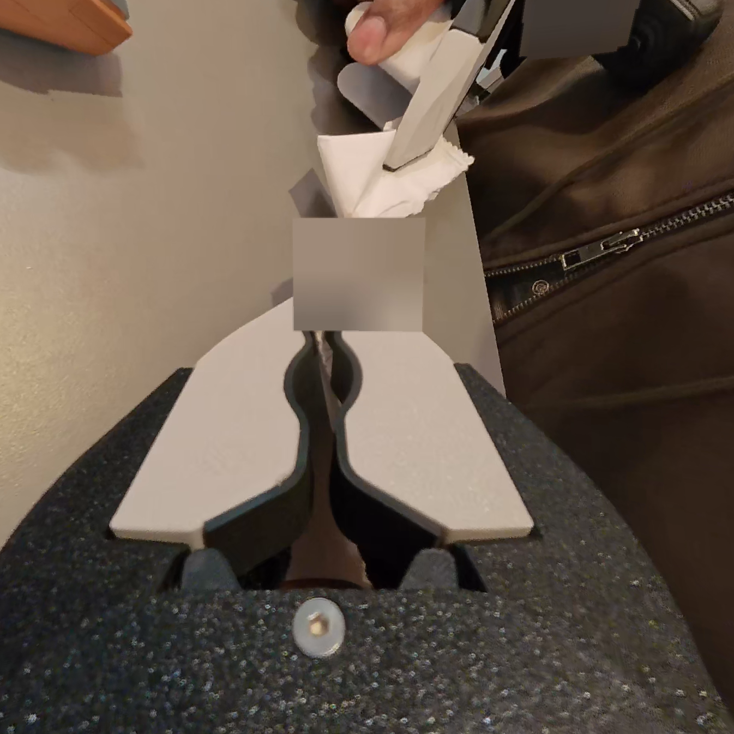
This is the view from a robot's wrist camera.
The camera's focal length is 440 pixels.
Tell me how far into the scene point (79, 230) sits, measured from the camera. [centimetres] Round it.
Approx. 12 cm.
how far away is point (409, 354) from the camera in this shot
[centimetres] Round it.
Approx. 10 cm.
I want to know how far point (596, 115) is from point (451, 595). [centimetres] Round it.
Approx. 27 cm.
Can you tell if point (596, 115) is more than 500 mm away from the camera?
Nope.
